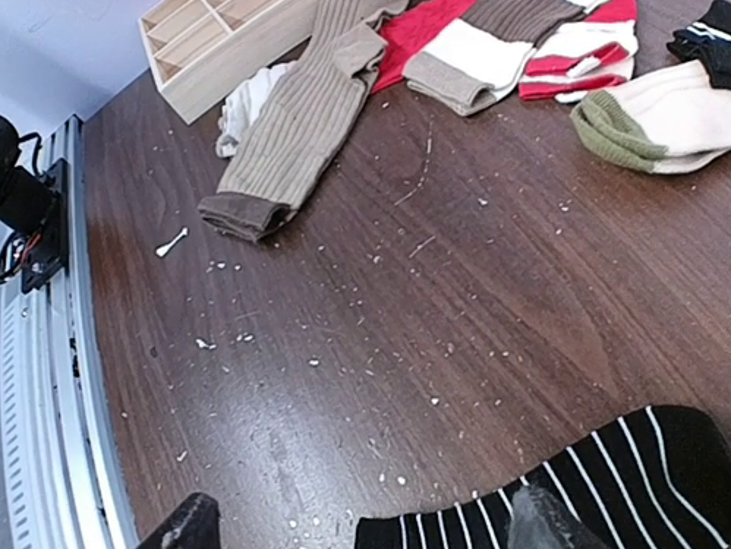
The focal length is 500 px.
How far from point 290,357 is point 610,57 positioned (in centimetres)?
27.0

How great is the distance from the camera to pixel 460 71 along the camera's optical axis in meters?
0.324

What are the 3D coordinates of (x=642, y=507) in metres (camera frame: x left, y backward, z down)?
(-0.114, -0.169, 0.097)

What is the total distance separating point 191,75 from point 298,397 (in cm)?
31.6

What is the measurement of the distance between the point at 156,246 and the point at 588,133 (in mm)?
321

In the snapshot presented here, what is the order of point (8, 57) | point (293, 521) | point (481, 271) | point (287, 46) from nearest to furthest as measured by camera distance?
point (293, 521)
point (481, 271)
point (287, 46)
point (8, 57)

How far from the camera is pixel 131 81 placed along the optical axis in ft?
2.006

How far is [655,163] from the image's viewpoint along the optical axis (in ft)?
0.726

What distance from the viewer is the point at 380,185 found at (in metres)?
0.314

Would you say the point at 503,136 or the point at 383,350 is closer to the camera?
the point at 383,350

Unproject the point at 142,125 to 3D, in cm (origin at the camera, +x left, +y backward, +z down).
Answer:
(24.5, -49.4, -16.3)

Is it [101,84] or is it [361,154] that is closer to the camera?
[361,154]

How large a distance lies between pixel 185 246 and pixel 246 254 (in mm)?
65

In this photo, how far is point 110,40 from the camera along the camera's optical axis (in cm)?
55.8

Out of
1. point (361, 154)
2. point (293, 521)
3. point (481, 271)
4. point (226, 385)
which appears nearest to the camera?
point (293, 521)

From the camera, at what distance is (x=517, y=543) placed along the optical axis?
0.285ft

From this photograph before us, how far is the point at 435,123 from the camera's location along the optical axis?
1.057 feet

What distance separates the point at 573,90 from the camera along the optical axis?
0.281 m

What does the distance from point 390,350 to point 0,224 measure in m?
0.580

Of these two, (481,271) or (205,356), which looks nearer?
(481,271)

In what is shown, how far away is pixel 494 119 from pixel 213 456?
0.269m

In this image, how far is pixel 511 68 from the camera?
0.305m

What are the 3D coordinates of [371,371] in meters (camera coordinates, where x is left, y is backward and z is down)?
(-0.003, -0.255, 0.050)
